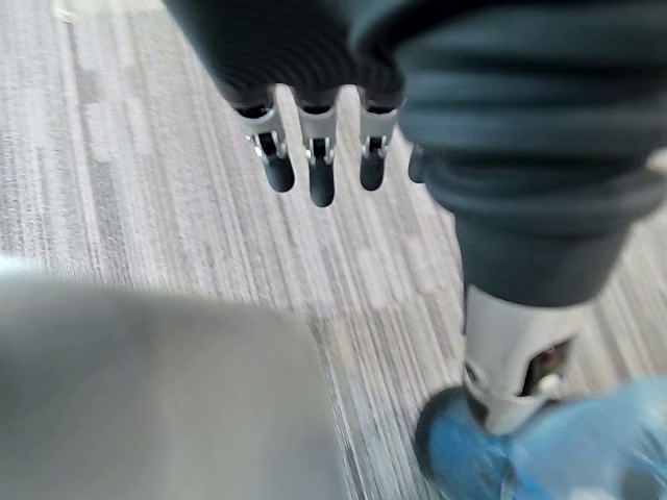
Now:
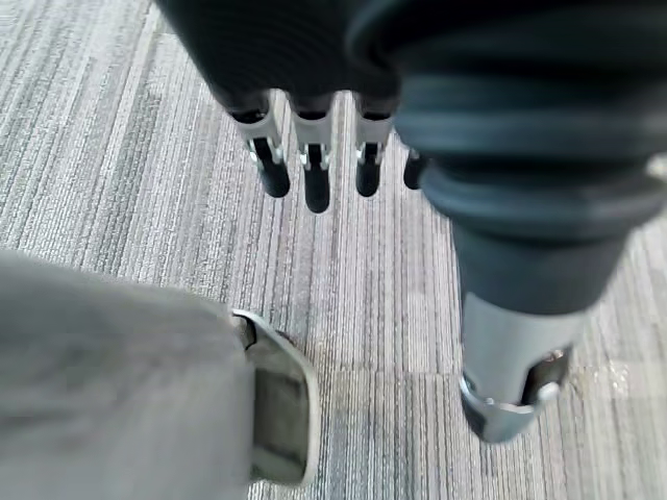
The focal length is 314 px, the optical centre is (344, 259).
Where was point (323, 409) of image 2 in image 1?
[321, 354]
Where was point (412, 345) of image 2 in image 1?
[372, 289]
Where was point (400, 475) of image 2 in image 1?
[388, 379]
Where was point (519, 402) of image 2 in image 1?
on the gripper
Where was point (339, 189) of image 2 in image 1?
hidden
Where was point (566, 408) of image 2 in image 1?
hidden
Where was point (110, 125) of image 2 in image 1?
[83, 201]
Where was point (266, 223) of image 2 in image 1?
[233, 236]
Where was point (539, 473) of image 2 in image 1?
hidden
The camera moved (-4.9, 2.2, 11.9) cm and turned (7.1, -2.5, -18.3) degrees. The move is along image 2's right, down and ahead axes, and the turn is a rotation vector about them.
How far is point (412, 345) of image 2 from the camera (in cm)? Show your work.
In image 1: (372, 289)
Lens distortion: small
Corrected for the turn = (372, 289) rotated by (-7.1, 2.5, 18.3) degrees = (369, 338)
Parallax in x = 369 − 412 = -43 px
Pixels from centre = 369 − 344 = 25 px
Depth = (focal length × move right − pixels from centre × move ahead) ÷ parallax = (314 × (-4.9) − 25 × 11.9) ÷ (-43) = (-1538.6 − 297.5) ÷ (-43) = -1836.1 ÷ (-43) = 42.7 cm
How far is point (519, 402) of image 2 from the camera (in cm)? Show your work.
In image 1: it moves with the camera, so can't triangulate
Depth by eye ≈ 7.4 cm
